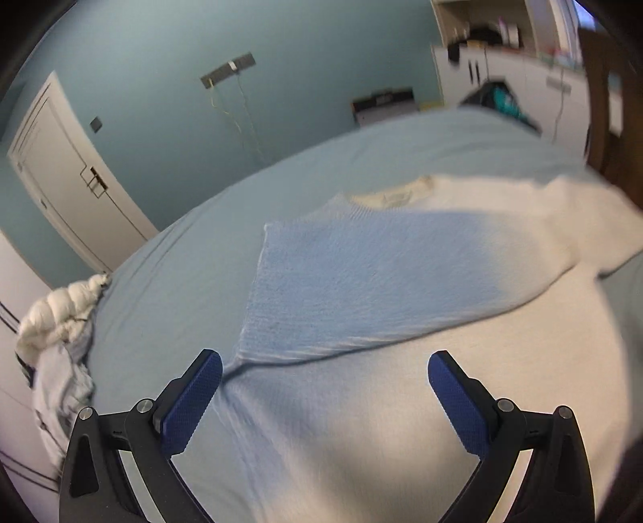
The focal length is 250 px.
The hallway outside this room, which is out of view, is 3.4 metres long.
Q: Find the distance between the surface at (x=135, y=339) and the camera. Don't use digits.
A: four hundred eight millimetres
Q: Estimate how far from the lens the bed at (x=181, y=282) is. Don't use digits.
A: four hundred sixty-five millimetres
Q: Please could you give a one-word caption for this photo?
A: Laundry
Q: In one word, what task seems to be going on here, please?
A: Folding
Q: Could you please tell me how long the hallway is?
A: 3.4 metres
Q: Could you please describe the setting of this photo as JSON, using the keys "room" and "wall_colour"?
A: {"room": "bedroom", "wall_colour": "blue-green"}
